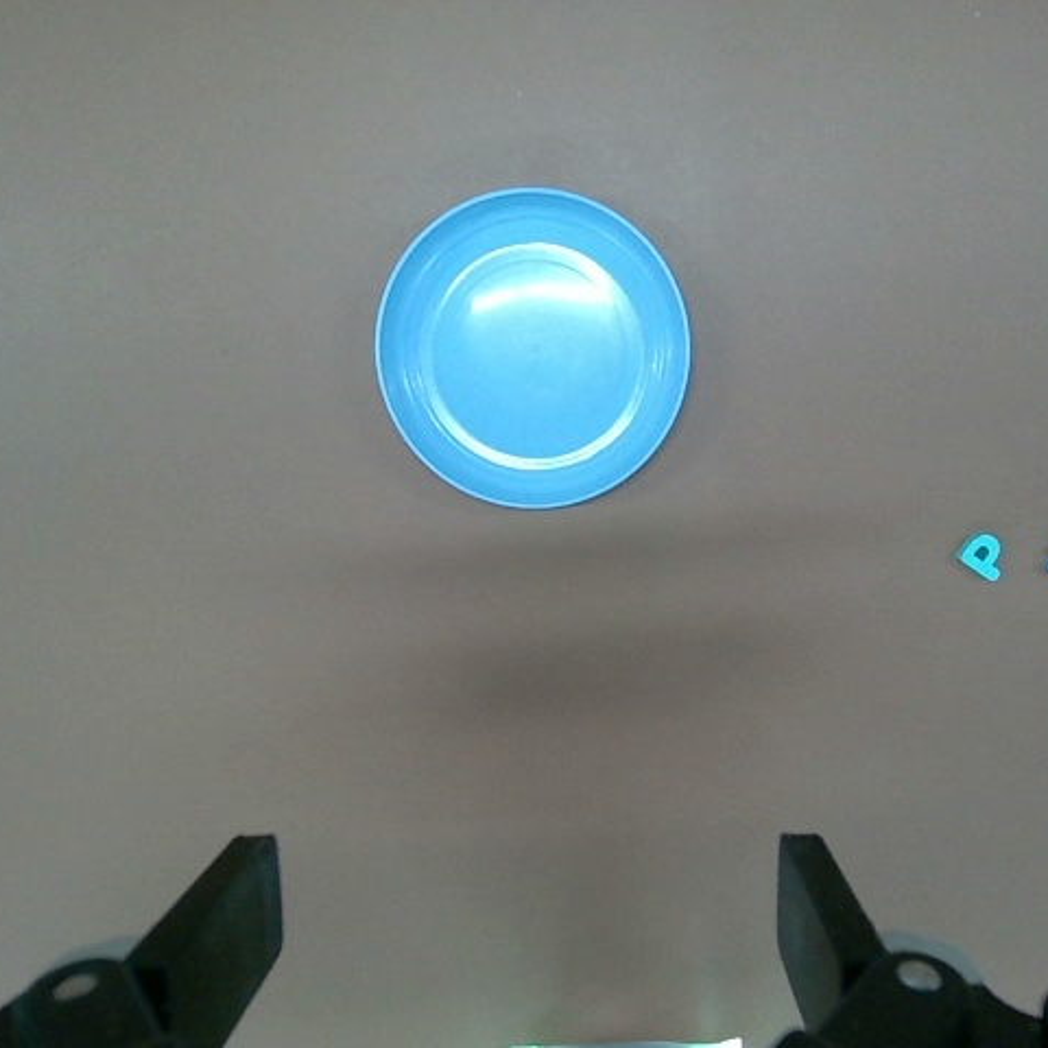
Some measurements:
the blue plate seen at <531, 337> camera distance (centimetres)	55
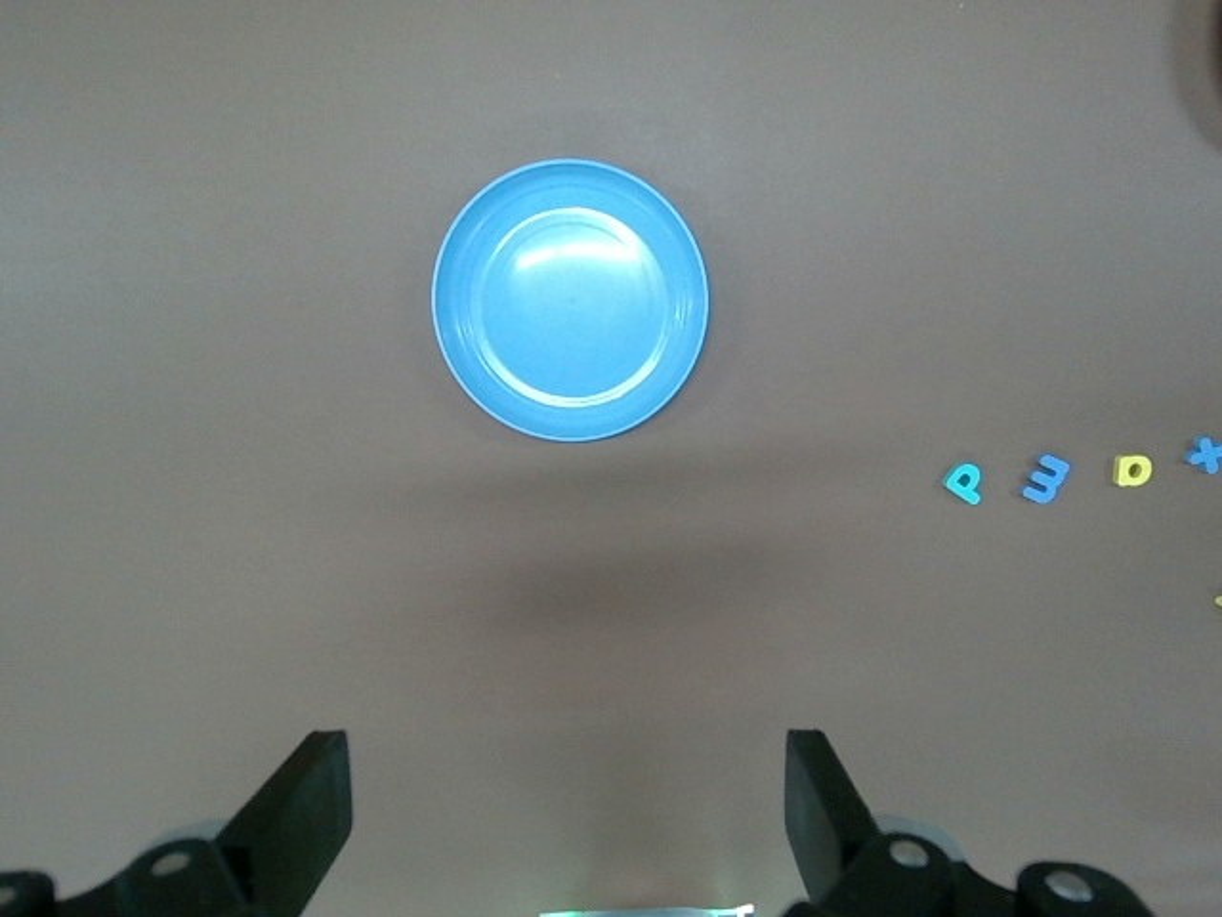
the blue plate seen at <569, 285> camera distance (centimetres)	54
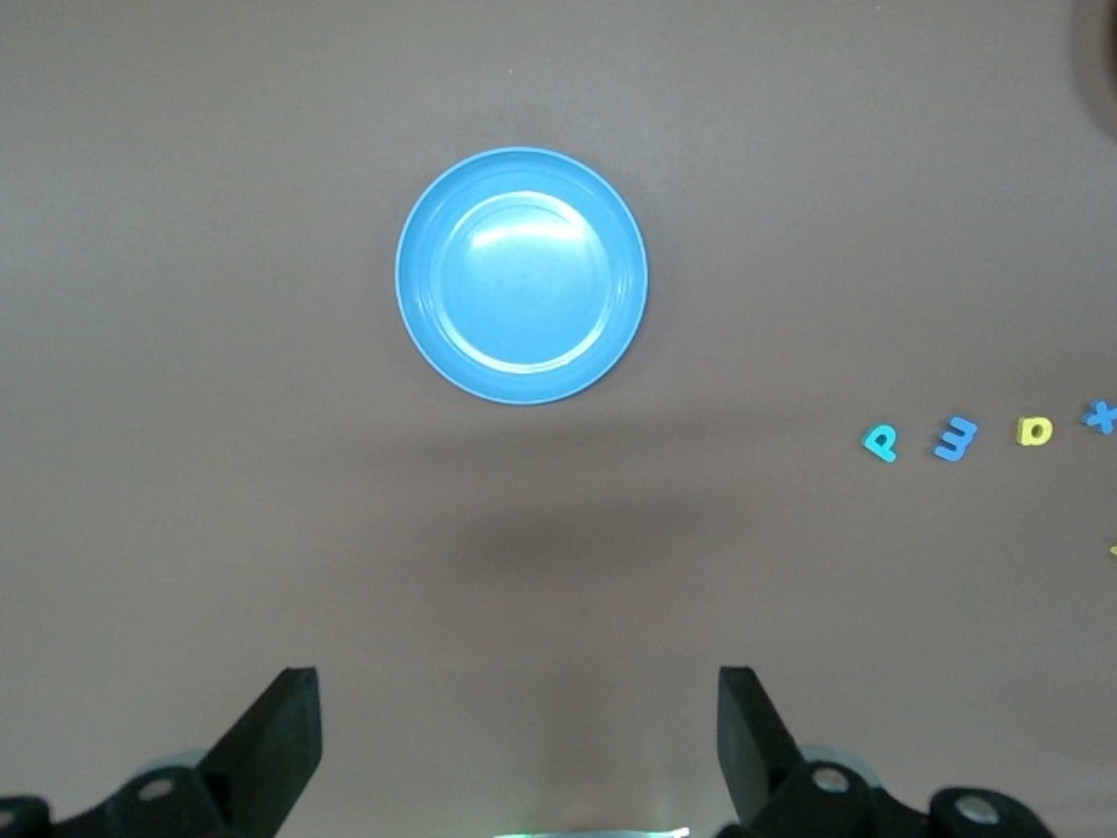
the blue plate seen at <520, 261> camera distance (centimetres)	54
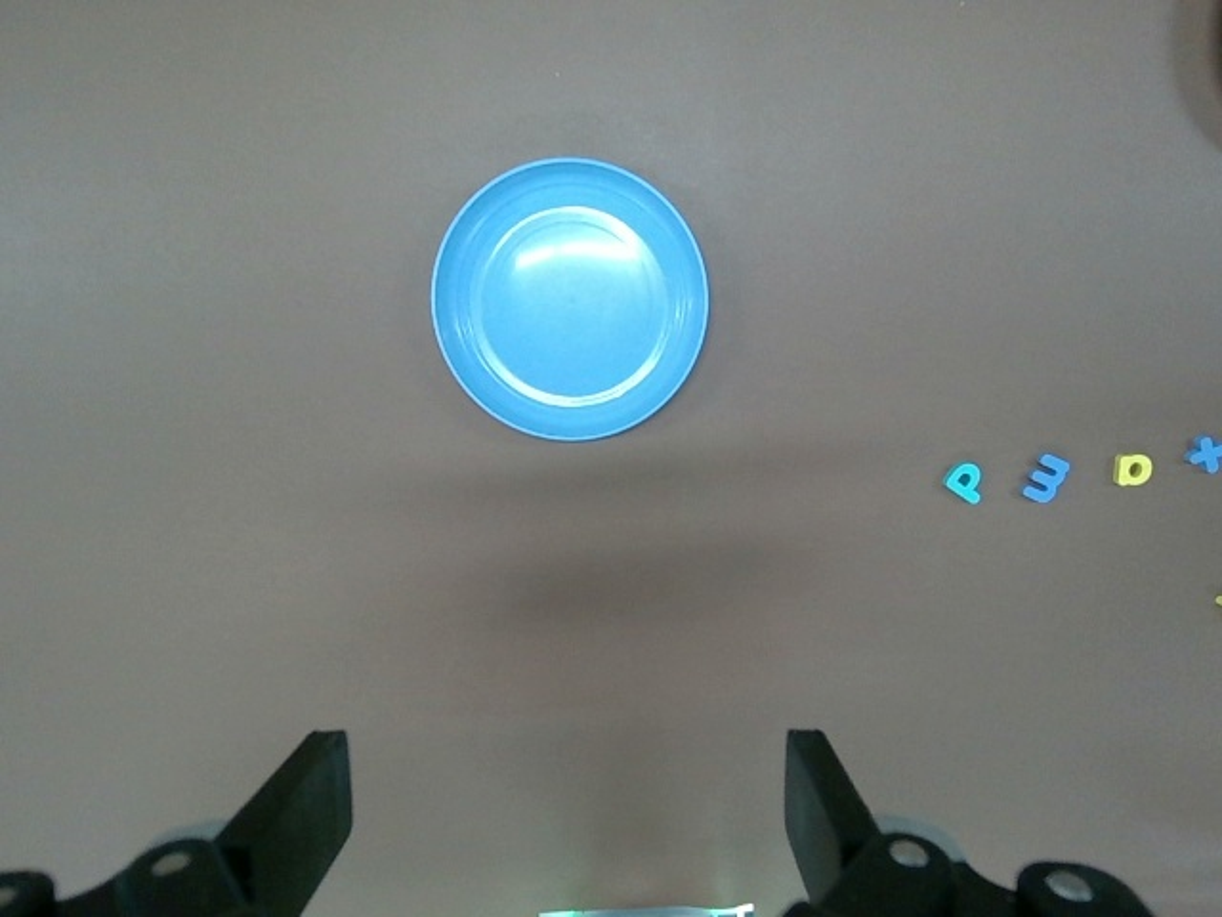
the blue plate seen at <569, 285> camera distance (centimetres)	54
